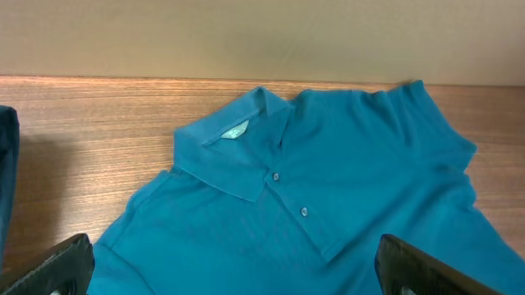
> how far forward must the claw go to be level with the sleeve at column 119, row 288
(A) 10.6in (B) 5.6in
B
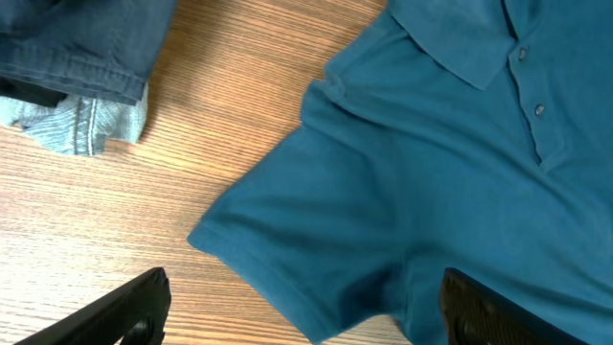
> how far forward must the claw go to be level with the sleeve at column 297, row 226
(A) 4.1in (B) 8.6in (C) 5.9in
C
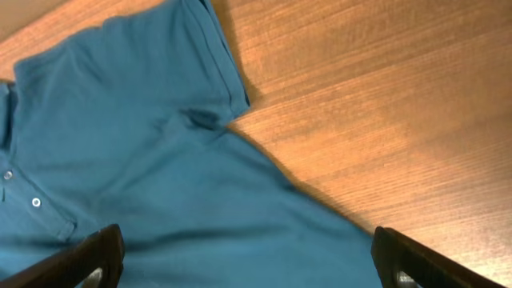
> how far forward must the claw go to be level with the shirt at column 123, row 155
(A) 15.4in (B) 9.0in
B
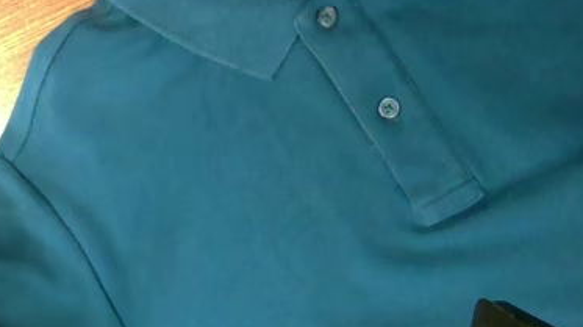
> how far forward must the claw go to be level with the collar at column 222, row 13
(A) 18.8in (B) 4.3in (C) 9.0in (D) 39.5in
C
